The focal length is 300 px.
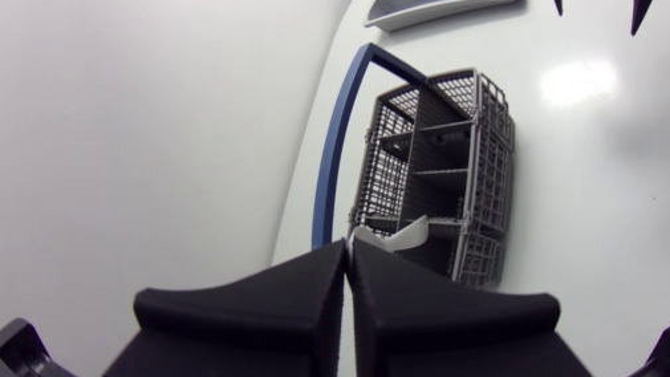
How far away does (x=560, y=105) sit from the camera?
27.9 cm

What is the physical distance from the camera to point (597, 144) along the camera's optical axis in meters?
0.23

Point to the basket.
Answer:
(434,167)

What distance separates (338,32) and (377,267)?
87.2 centimetres

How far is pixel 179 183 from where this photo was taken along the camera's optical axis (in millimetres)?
603

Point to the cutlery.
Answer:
(397, 235)

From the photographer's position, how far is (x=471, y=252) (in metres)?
0.25

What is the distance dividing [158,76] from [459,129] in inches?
24.41

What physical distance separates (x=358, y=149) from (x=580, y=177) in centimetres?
39.8

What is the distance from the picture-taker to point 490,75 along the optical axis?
375mm

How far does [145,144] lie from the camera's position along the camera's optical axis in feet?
1.81

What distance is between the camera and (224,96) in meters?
0.66

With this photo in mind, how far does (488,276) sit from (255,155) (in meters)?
0.59

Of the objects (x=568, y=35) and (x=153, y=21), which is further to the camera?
(x=153, y=21)

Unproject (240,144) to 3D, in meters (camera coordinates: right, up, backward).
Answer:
(-0.226, 0.104, -0.689)

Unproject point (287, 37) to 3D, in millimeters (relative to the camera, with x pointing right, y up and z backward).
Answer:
(-137, 417, -756)

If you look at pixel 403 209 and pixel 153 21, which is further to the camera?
pixel 153 21

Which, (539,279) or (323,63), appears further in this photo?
(323,63)

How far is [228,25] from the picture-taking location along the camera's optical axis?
64.9 centimetres
